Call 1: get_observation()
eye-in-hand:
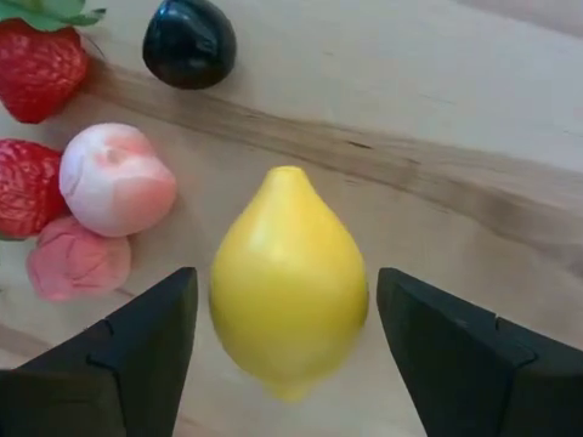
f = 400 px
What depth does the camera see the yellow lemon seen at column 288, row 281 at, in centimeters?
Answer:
9.6
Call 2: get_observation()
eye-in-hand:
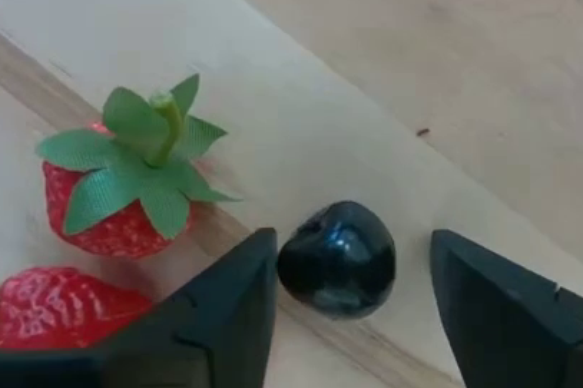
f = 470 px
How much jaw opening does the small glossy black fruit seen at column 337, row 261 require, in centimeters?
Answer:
2.4
